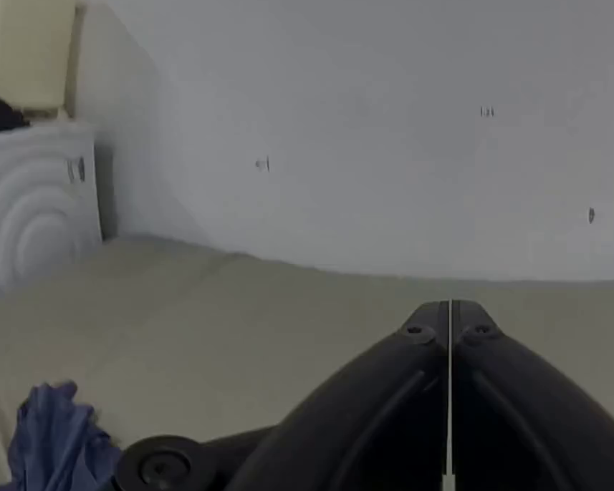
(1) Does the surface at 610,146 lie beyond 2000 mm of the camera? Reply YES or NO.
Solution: NO
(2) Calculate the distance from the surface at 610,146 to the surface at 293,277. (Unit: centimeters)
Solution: roughly 95.8 cm
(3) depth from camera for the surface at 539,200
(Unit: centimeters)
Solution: That's 100.3 cm.
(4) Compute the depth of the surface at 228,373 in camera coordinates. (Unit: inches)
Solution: Close to 28.4 in.
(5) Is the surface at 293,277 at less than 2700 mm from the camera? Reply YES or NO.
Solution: YES
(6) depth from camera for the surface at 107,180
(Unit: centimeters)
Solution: That's 149.3 cm.
